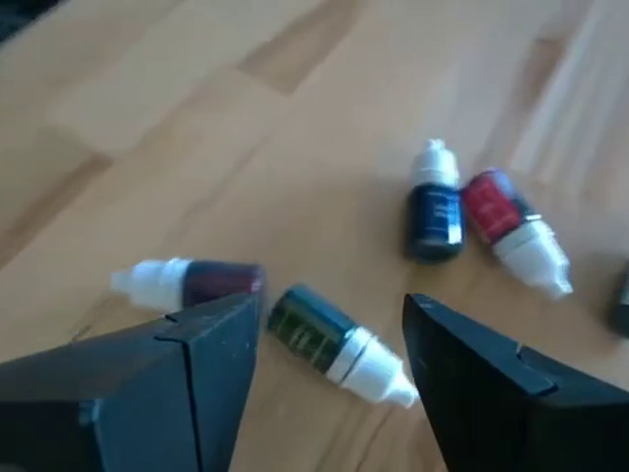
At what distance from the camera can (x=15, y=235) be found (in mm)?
149

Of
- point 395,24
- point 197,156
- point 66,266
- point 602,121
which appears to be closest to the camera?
point 66,266

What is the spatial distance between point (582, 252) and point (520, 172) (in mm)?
38

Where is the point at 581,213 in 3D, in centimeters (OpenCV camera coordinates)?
(10.2, -0.9, 16.7)

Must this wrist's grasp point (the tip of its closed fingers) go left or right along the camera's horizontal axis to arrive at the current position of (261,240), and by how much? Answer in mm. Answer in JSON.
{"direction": "left", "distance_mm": 25}

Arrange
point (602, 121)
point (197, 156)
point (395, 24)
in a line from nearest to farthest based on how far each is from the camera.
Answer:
point (197, 156) → point (602, 121) → point (395, 24)

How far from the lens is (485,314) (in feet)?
0.478

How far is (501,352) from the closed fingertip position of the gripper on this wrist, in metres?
0.045

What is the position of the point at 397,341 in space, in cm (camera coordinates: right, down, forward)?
(2.7, 3.4, 13.9)

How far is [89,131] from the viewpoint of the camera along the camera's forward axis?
0.567 feet

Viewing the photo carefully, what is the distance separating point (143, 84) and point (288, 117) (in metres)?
0.068

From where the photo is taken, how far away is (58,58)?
19.2 centimetres

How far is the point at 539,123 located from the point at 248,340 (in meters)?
0.163

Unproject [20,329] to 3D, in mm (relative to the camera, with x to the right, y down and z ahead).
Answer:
(-96, 31, 133)

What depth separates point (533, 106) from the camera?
7.58 inches

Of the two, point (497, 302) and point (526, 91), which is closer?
point (497, 302)

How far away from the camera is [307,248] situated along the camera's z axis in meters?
0.153

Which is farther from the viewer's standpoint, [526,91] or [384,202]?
[526,91]

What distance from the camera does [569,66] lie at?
20.6 cm

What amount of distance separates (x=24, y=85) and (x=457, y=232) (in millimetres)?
193

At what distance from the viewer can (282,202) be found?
0.162 m

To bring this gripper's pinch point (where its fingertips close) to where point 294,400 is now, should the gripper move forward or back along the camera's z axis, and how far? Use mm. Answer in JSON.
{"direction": "forward", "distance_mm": 19}

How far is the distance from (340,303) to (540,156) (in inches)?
4.22

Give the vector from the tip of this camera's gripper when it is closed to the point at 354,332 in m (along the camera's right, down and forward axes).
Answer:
(0.006, 0.009, 0.015)

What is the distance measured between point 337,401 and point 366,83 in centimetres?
13.7

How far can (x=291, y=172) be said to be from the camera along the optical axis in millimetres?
169
